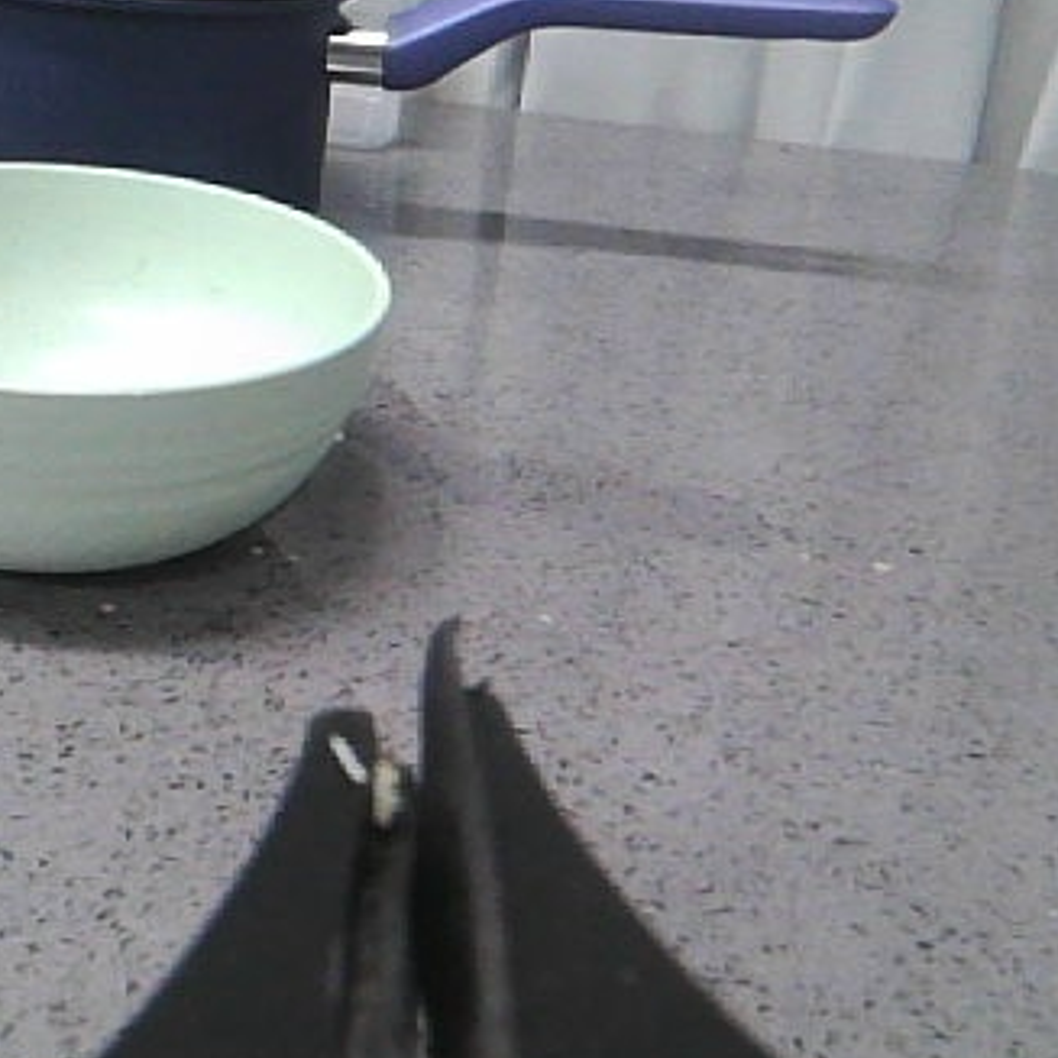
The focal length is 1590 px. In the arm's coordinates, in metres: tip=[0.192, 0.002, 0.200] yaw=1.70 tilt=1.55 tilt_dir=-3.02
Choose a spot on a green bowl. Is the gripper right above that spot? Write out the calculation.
Green bowl: at (50, 357)
Going straight down, the gripper lands: below the image
Error right in the image ≈ -0.081 m
Error up in the image ≈ 0.263 m
Image right, in the arm's axes = (cos(yaw), sin(yaw)) = (cos(1.70), sin(1.70)) = (-0.129, 0.992)
Image up, in the arm's axes = (-sin(yaw), cos(yaw)) = (-0.992, -0.129)
Move = error right × image right + error up × image up = -0.081 × (-0.129, 0.992) + 0.263 × (-0.992, -0.129) = (-0.250, -0.114) m
New position = tip + move = (0.192, 0.002) + (-0.250, -0.114) = (-0.058, -0.112) m
Length of the move = √((-0.250)² + (-0.114)²) = 0.275 m
Lined up (within 0.02 m)? 0.275 ≥ 0.02, so no
